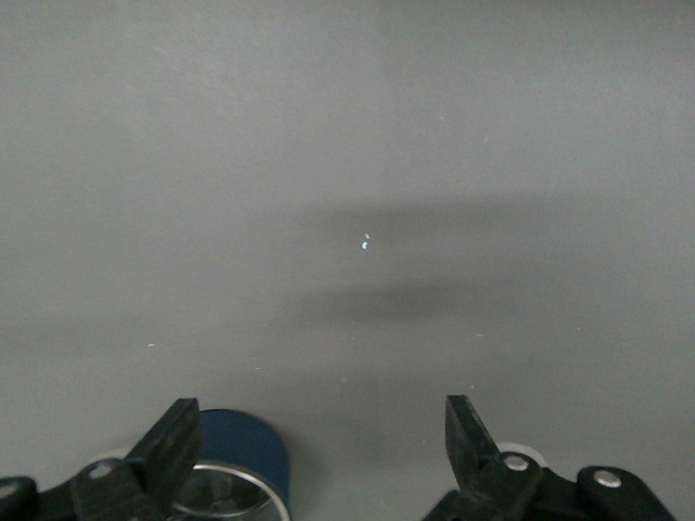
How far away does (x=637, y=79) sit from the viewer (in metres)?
0.384

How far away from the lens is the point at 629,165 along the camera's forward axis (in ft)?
1.341

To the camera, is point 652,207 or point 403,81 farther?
point 652,207

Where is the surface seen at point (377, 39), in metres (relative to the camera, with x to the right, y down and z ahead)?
(0.022, -0.191, 0.355)

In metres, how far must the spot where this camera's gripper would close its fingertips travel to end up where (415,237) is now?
0.275

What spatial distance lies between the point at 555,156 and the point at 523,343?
0.657ft

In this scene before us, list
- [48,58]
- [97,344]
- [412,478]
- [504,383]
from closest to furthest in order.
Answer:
[48,58], [97,344], [504,383], [412,478]

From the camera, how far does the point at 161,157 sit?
369 mm

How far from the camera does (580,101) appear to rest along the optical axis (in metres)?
0.386

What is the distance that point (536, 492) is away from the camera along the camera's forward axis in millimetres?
96

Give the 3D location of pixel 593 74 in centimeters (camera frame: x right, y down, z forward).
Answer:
(22.0, -17.3, 37.9)

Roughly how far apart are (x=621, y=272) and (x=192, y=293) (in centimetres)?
44.6

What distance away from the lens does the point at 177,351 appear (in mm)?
429

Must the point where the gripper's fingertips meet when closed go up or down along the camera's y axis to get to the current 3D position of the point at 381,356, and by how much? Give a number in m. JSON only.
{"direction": "down", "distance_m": 0.036}

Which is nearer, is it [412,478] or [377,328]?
[377,328]

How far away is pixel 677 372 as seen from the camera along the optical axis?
49.3 centimetres

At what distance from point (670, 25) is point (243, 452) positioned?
561mm

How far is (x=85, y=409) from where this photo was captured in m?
0.441

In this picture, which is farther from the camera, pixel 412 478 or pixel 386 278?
pixel 412 478

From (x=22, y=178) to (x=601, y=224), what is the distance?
0.547 metres

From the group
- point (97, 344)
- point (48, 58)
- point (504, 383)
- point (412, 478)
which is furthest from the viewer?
point (412, 478)

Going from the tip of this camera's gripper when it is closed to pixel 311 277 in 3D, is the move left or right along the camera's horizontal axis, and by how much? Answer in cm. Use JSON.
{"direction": "left", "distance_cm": 2.9}

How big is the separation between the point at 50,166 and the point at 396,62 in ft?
1.033

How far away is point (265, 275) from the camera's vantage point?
0.412 meters

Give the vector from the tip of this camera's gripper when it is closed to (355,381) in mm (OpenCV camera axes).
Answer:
(15, 65, 294)

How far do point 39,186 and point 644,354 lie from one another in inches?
25.49

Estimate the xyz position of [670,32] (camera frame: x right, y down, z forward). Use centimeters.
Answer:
(28.5, -20.8, 37.3)
